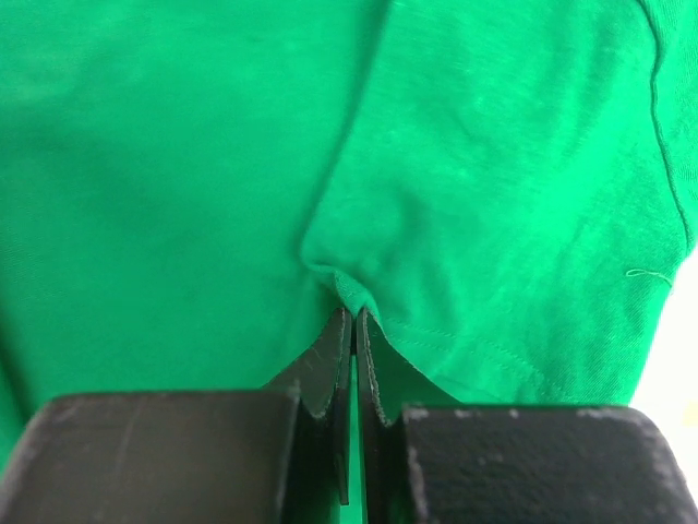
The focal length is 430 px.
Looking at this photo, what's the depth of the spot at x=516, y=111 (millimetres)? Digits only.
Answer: 139
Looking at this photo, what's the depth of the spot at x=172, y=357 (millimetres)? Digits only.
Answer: 152
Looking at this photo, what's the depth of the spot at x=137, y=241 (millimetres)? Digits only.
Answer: 139
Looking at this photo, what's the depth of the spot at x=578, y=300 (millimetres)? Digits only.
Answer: 163
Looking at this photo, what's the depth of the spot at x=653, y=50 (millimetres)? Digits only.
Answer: 140
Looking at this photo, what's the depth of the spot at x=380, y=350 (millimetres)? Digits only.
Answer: 103
